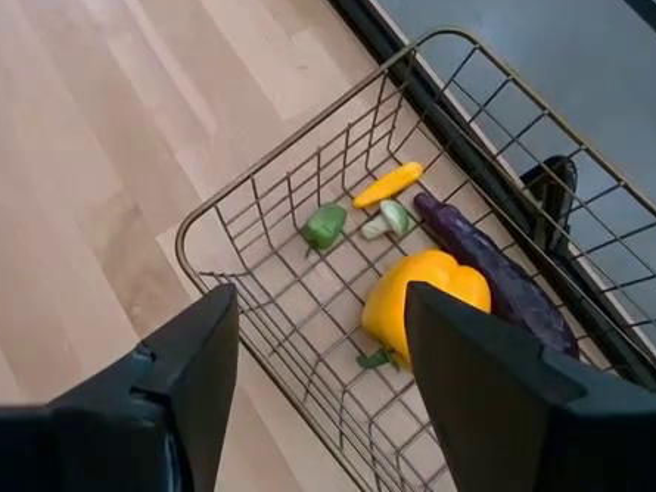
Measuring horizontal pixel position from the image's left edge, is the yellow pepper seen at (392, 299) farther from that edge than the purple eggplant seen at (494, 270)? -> No.
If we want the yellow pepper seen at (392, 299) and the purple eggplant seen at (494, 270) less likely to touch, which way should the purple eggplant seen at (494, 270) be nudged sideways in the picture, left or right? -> Right.
